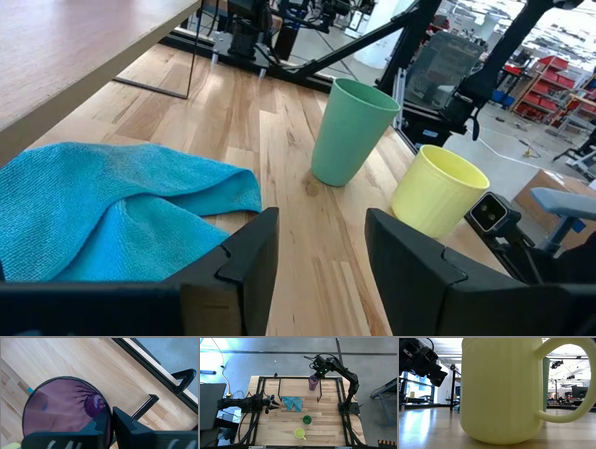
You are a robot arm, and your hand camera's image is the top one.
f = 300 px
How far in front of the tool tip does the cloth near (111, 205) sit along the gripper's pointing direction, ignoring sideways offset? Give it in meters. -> roughly 0.091 m
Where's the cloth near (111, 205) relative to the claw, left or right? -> left
